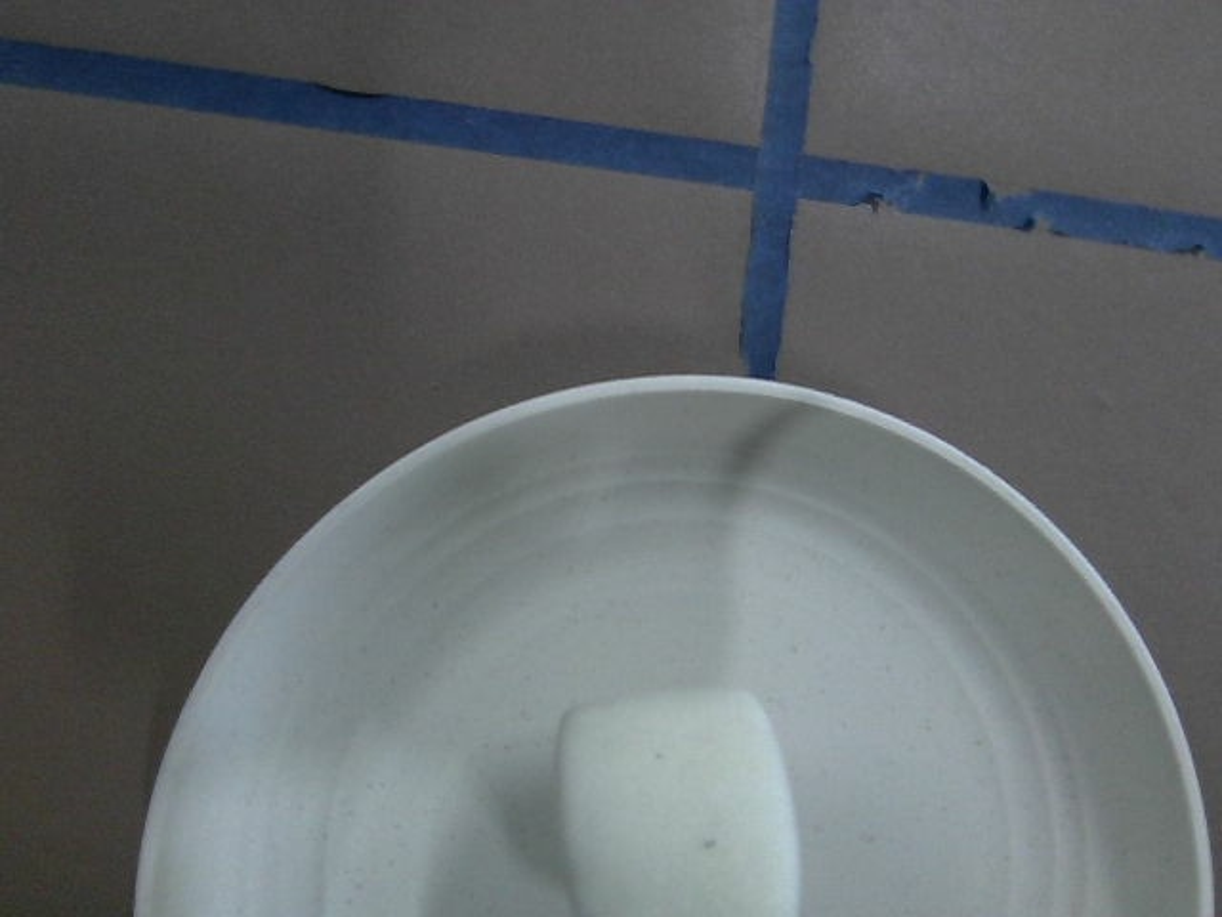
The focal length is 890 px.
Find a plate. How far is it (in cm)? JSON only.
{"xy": [608, 539], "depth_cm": 18.6}
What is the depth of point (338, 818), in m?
0.180
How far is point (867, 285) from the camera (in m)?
0.197
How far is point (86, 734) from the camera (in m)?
0.182
